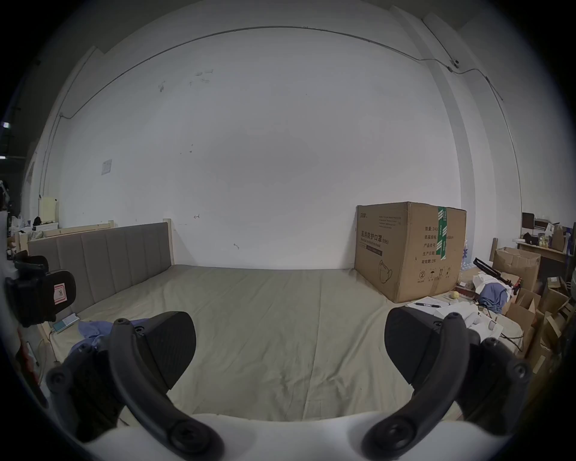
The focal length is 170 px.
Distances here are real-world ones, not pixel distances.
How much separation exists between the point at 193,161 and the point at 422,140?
2082 mm

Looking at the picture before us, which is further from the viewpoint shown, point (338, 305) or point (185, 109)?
point (185, 109)

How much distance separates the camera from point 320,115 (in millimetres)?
1158

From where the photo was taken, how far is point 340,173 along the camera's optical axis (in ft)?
3.97

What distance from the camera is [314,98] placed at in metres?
1.14

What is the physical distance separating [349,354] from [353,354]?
1.2 centimetres

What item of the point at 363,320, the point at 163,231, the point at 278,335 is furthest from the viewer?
the point at 163,231

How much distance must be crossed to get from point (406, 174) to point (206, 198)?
1.67 m

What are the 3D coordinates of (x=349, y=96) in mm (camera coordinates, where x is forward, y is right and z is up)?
(1132, 545, 1175)

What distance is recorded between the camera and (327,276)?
3.578 feet

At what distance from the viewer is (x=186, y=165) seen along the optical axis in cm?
117.0

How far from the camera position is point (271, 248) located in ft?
4.12

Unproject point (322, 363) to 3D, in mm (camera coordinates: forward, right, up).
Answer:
(377, 98, -369)

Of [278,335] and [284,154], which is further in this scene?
[284,154]

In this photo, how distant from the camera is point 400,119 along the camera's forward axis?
1.14 metres

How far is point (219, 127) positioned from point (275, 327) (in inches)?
55.87

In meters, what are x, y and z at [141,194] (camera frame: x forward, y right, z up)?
(1.175, -1.349, 0.335)

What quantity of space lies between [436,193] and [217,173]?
1.97 metres

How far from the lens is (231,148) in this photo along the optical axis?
1.17 metres

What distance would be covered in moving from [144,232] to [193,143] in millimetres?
797

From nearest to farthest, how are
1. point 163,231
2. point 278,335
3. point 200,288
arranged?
point 278,335
point 200,288
point 163,231

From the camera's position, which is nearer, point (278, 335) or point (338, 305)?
point (278, 335)

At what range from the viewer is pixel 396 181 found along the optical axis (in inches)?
47.40
